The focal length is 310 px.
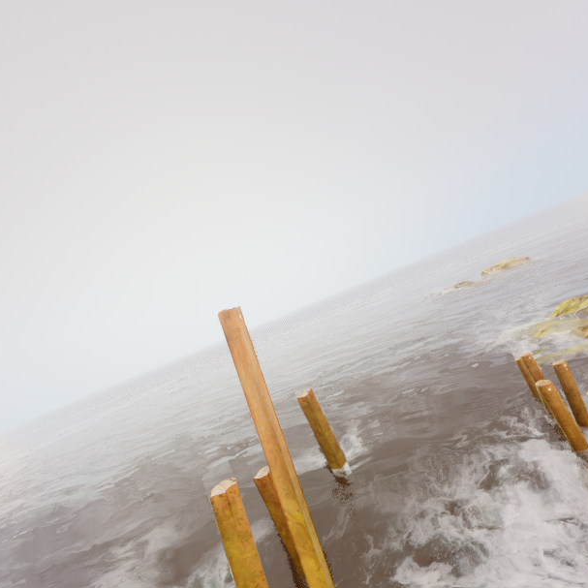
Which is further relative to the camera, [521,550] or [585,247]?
[585,247]

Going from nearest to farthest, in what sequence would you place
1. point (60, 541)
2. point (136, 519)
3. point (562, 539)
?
point (562, 539) → point (136, 519) → point (60, 541)

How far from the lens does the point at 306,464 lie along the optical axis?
38.5 feet

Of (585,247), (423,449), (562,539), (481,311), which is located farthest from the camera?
(585,247)

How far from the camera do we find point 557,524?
19.4 ft

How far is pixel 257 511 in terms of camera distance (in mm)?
10006

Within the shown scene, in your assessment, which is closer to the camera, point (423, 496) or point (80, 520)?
point (423, 496)

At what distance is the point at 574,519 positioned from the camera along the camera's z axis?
586 centimetres

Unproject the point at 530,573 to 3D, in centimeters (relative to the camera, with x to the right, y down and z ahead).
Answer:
(397, 473, 526)

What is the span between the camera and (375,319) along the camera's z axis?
43883 mm

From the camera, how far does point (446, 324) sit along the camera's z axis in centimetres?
2438

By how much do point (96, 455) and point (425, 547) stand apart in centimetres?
3214

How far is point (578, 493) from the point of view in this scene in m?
6.35

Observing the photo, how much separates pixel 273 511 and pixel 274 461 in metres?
1.64

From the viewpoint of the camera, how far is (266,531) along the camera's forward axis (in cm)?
890

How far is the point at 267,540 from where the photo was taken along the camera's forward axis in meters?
8.53

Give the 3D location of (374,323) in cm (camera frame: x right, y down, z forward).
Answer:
(1045, 393, 4061)

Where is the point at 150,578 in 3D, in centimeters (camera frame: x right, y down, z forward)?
(-415, 826, 884)

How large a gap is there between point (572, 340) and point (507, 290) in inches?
763

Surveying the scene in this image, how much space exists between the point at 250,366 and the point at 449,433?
27.5 feet

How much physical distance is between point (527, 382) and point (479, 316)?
644 inches

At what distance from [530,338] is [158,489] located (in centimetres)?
1815

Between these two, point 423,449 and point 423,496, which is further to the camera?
point 423,449
